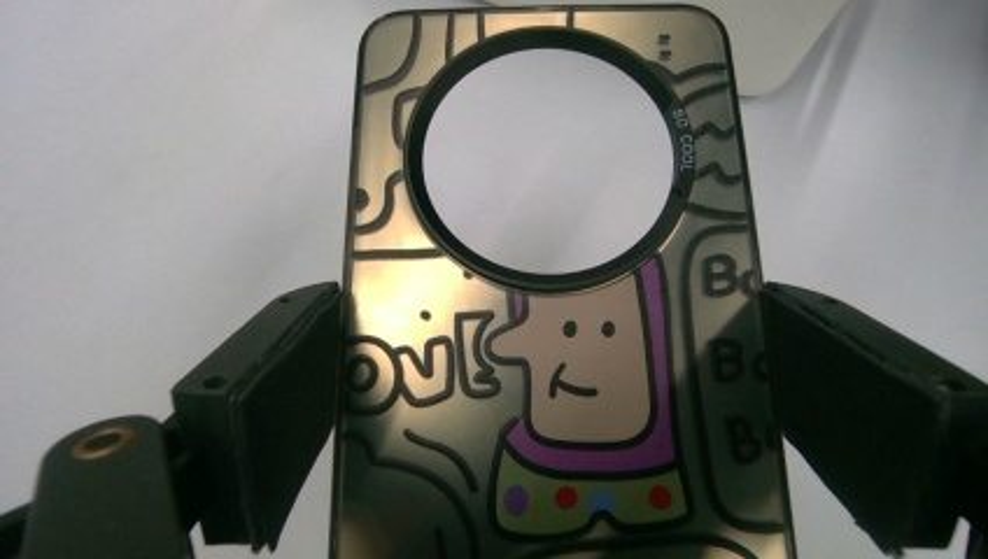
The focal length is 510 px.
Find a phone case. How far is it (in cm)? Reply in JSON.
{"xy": [558, 432], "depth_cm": 8.1}
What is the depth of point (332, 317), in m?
0.083
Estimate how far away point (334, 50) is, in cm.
25.2
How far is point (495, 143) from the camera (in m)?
0.228
